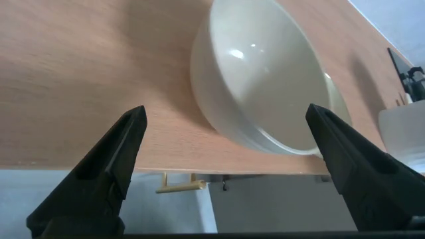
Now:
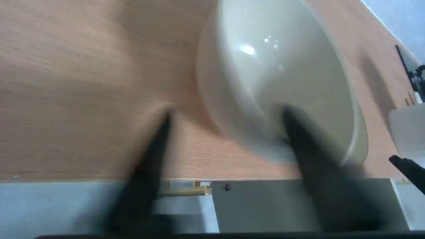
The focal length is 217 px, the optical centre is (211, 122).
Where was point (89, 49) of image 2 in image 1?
[95, 55]
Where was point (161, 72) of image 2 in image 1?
[158, 75]
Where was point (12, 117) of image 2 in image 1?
[33, 112]
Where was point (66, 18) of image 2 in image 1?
[76, 28]
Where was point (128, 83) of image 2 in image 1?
[129, 84]
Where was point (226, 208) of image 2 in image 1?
[223, 208]
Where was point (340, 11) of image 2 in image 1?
[332, 16]
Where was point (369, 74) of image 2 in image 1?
[360, 76]
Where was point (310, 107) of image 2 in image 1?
[295, 107]
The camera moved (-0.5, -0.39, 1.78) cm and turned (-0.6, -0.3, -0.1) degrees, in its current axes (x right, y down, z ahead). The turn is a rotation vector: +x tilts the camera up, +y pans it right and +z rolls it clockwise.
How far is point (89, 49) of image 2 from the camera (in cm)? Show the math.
Match in image 1: (95, 55)
Lens distortion: small
With the camera's turn undone = (95, 55) rotated by (0.6, 0.3, 0.1) degrees = (96, 52)
Disparity in x = 96 - 89 = 7 px, too small to triangulate
Depth ≈ 11.9 cm
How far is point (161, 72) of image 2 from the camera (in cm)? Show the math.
Match in image 1: (158, 75)
Lens distortion: small
With the camera's turn undone = (158, 75) rotated by (0.6, 0.3, 0.1) degrees = (159, 73)
Disparity in x = 159 - 161 = -2 px, too small to triangulate
Depth ≈ 14.4 cm
